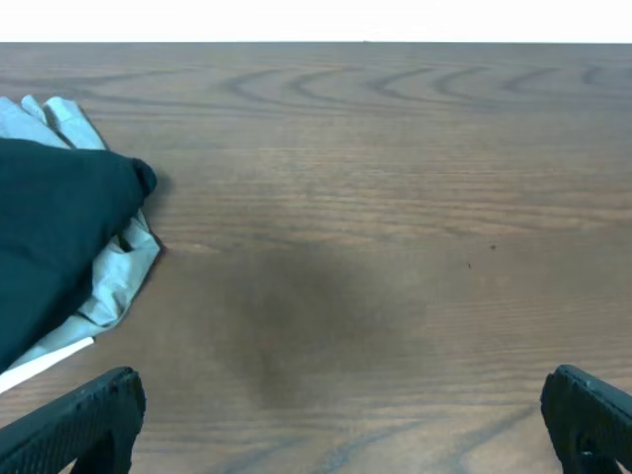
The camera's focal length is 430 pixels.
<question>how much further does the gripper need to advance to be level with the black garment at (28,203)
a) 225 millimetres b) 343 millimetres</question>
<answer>a)</answer>
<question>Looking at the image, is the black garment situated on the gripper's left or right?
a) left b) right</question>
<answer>a)</answer>
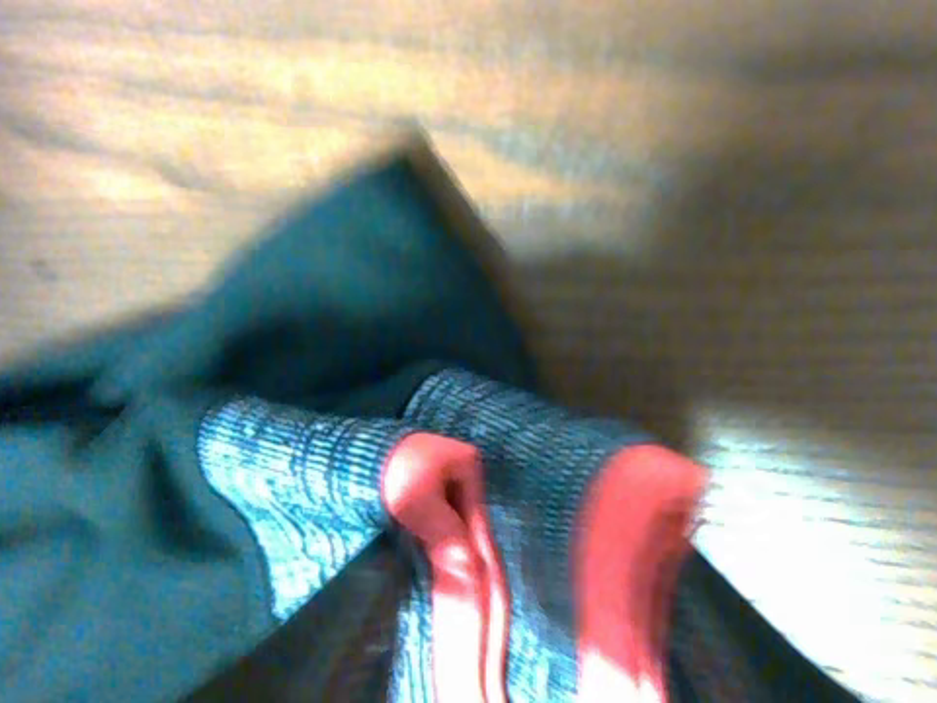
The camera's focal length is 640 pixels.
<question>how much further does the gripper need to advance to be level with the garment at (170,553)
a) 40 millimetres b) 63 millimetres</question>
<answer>a)</answer>
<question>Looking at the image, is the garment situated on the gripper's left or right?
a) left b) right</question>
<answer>a)</answer>
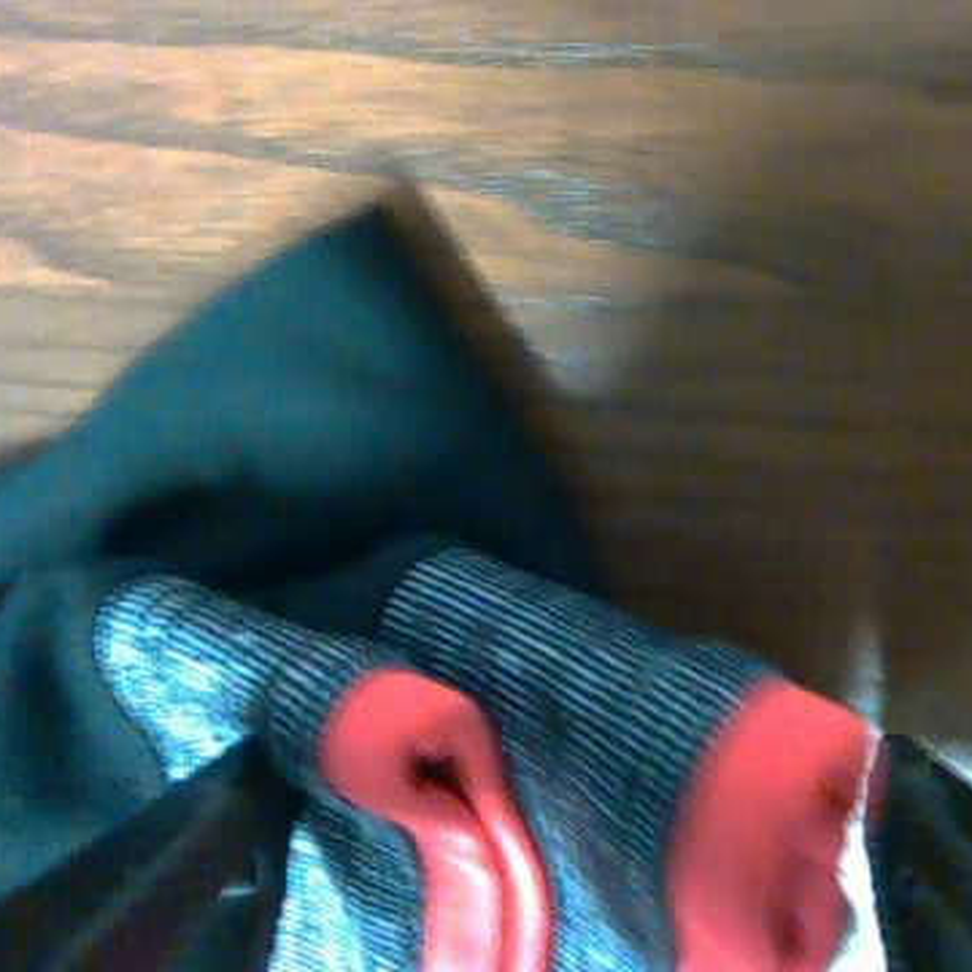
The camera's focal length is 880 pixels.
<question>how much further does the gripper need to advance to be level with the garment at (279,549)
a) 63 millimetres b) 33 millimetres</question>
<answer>b)</answer>
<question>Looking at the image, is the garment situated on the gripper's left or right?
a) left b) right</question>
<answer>a)</answer>
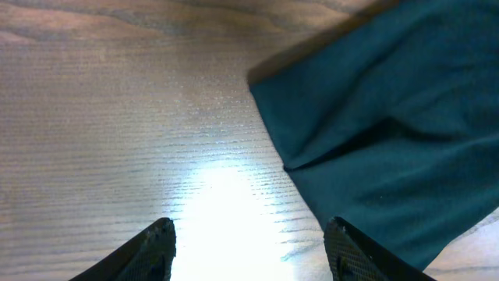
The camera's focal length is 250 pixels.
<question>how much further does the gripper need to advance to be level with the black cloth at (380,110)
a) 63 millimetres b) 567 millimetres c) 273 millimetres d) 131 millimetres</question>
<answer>d)</answer>
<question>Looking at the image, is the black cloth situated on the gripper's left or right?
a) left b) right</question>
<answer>b)</answer>
